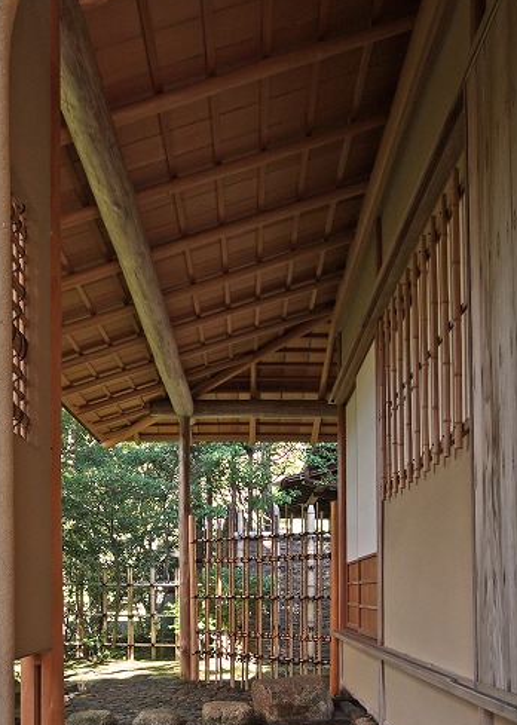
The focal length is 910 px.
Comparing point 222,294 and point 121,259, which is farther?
point 222,294

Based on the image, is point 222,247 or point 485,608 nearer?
point 485,608

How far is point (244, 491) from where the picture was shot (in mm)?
20233

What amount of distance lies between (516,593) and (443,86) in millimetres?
3023

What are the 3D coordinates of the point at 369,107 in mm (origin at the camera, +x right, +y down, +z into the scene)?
(791, -1780, 6741)

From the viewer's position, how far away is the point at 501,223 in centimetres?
385

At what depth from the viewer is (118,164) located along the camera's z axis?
519cm

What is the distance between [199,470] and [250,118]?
48.1 feet

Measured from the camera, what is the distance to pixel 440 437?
513 cm

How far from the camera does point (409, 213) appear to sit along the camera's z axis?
584cm

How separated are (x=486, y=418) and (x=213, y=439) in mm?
9539

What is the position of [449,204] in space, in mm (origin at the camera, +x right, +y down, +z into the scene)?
(1023, -829, 4997)

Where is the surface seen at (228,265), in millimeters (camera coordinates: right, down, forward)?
(-258, -814, 8046)

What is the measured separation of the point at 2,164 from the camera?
2370 mm

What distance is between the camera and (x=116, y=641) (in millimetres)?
15265

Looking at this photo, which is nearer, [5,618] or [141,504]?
[5,618]

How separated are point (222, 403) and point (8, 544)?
915cm

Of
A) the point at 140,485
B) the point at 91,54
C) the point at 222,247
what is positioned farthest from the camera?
the point at 140,485

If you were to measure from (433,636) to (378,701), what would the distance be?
217 centimetres

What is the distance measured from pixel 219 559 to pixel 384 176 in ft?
20.1

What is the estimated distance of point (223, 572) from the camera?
451 inches

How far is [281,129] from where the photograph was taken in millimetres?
6327

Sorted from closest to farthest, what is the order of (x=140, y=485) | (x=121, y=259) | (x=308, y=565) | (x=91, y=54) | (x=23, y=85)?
(x=23, y=85) < (x=91, y=54) < (x=121, y=259) < (x=308, y=565) < (x=140, y=485)
